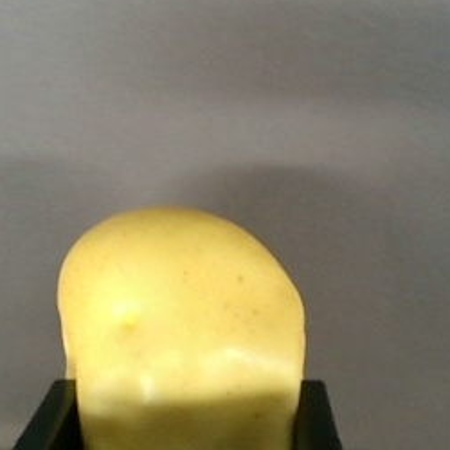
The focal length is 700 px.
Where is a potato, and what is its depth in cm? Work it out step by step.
Pixel: (184, 321)
Edge pixels: (78, 407), (297, 407)
Size in pixels = 297 − 78 = 219 px
Physical size ≈ 4.3 cm
Distance = focal length × physical size / size in pixels = 700 × 4.3 / 219 = 13.7 cm
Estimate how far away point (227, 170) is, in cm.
21.0
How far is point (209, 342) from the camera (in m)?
0.13
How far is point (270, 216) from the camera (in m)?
0.21
